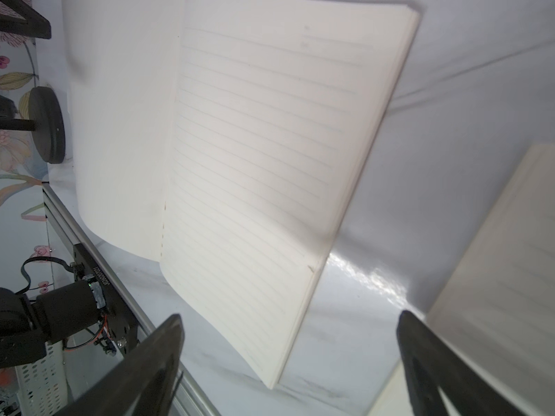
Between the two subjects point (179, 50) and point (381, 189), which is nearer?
point (381, 189)

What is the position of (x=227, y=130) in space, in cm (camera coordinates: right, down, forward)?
(-3.2, -4.6, 14.9)

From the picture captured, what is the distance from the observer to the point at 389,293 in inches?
4.28

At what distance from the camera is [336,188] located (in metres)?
0.115

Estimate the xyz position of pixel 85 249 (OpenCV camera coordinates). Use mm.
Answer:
(-292, 59, 373)

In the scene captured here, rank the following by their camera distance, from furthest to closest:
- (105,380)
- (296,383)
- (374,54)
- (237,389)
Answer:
(237,389) → (296,383) → (374,54) → (105,380)

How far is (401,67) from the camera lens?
0.296ft

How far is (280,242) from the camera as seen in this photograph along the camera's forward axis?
14.1 centimetres

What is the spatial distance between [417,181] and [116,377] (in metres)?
0.120

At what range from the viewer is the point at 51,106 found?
348 millimetres

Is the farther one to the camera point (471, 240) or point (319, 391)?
point (319, 391)

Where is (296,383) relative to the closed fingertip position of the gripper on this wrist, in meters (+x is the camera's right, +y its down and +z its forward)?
(0.007, 0.058, 0.058)

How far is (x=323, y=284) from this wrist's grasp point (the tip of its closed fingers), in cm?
4.0

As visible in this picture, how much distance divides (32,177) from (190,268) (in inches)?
20.75

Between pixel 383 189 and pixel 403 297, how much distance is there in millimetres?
48

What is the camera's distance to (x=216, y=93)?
0.148m

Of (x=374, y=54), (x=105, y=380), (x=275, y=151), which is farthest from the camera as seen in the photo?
(x=275, y=151)

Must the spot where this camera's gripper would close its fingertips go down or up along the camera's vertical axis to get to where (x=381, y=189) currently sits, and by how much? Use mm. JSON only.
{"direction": "up", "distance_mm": 56}

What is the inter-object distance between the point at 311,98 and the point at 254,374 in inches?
7.19

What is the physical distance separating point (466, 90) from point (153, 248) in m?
0.256

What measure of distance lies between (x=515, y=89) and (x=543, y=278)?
0.061 meters

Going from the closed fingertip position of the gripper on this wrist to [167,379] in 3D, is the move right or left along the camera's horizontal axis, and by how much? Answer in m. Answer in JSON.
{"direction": "left", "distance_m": 0.046}

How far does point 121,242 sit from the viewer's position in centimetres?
27.8

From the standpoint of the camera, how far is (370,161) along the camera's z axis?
10.3 cm

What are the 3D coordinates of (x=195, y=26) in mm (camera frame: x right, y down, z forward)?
(-52, -108, 149)

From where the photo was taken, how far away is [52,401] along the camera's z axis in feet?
2.315
